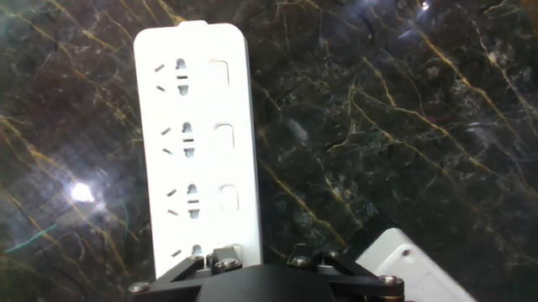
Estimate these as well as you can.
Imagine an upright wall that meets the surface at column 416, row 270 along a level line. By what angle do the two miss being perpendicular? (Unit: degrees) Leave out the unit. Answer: 3
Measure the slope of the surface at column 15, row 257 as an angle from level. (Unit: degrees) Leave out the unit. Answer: 0
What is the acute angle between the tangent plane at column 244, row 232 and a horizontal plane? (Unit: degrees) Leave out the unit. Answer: 4
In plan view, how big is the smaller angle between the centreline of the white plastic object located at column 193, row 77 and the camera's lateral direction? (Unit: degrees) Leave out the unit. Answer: 86
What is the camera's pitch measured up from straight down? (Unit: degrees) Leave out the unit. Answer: 6
